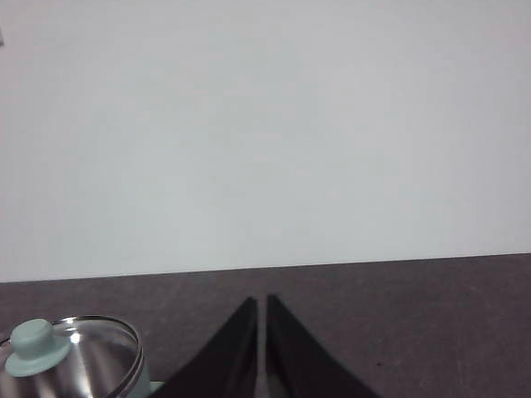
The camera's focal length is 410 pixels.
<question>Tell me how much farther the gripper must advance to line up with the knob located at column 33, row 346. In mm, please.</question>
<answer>approximately 156 mm</answer>
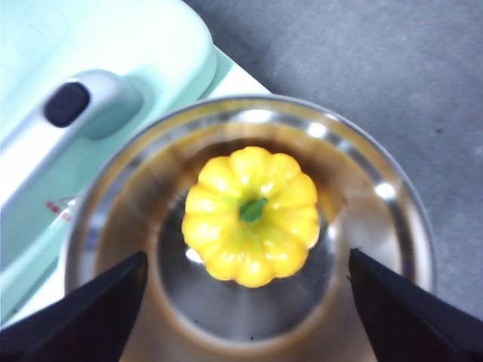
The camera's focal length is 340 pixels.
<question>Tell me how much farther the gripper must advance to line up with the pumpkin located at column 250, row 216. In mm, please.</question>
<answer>approximately 51 mm</answer>
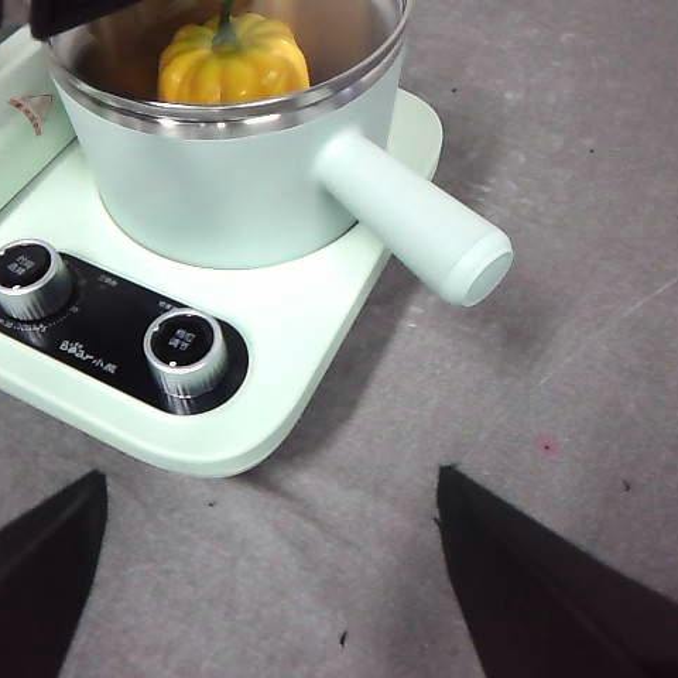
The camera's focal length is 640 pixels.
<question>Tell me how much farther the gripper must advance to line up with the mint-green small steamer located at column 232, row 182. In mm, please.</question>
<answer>approximately 158 mm</answer>
